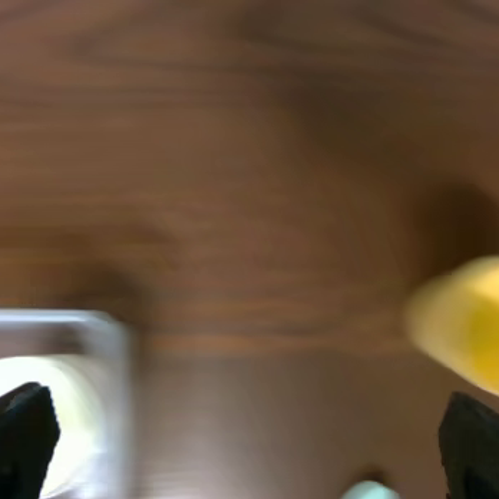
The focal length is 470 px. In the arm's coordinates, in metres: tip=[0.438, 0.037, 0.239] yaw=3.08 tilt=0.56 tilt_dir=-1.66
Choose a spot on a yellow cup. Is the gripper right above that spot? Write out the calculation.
Yellow cup: pixel (498, 324)
Spot straight below the gripper: (236, 349)
Gap right in the image ≈ 0.156 m
Gap up in the image ≈ 0.020 m
Image right, in the arm's axes = (cos(yaw), sin(yaw)) = (cos(3.08), sin(3.08)) = (-0.998, 0.062)
Image up, in the arm's axes = (-sin(yaw), cos(yaw)) = (-0.062, -0.998)
Move = gap right × image right + gap up × image up = 0.156 × (-0.998, 0.062) + 0.020 × (-0.062, -0.998) = (-0.157, -0.010) m
Target = tip + move = (0.438, 0.037) + (-0.157, -0.010) = (0.281, 0.027) m
Distance to move = √((-0.157)² + (-0.010)²) = 0.157 m
Lined up (within 0.02 m)? 0.157 ≥ 0.02, so no
